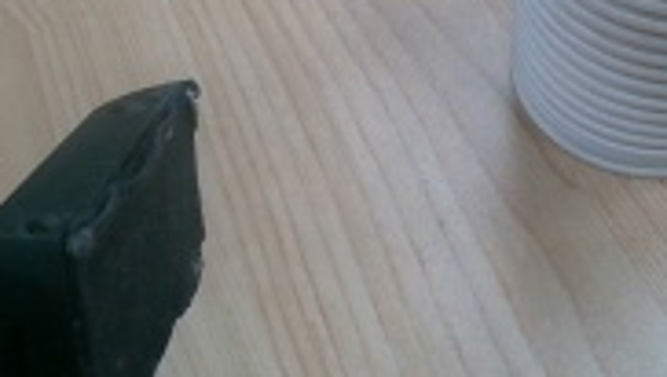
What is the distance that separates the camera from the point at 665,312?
0.590 feet

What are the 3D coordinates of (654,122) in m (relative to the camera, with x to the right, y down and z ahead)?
(0.072, -0.015, 0.173)

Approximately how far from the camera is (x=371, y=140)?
212 mm

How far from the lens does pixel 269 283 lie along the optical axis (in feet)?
0.654

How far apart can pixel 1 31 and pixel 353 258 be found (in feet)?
0.451

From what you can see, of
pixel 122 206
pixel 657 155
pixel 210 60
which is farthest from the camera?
pixel 210 60

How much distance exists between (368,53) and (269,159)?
4.2cm

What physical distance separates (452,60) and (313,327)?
0.270 ft

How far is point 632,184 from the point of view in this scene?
0.194 metres

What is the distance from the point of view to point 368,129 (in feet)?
0.701

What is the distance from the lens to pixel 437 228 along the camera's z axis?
19.8 centimetres

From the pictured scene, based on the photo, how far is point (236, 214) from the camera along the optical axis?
8.24 inches

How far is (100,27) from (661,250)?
0.173 metres

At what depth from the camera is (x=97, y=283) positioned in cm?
7.2

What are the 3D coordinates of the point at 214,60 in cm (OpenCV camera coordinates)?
(-3.4, -3.8, 23.3)

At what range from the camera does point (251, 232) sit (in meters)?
0.207

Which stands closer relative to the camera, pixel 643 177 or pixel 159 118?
pixel 159 118

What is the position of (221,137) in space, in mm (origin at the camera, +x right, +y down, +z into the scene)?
(-30, -14, 221)

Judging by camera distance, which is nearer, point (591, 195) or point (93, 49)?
point (591, 195)

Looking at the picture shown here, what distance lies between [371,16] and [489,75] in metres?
0.040

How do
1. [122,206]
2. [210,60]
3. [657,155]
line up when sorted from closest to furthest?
[122,206]
[657,155]
[210,60]
